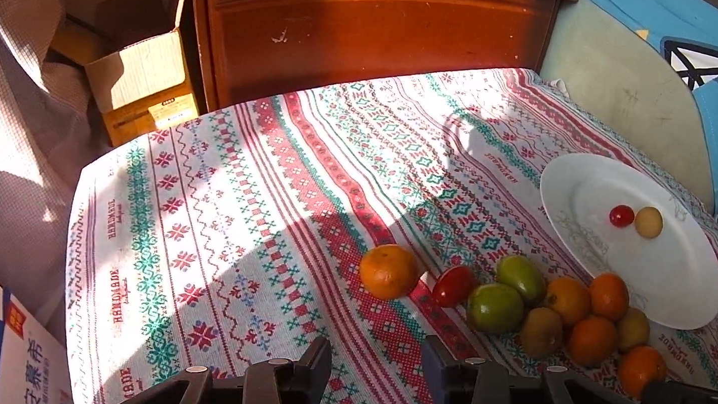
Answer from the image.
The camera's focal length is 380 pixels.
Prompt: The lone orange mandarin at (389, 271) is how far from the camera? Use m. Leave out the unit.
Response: 0.200

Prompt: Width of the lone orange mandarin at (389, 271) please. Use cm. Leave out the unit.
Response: 3.2

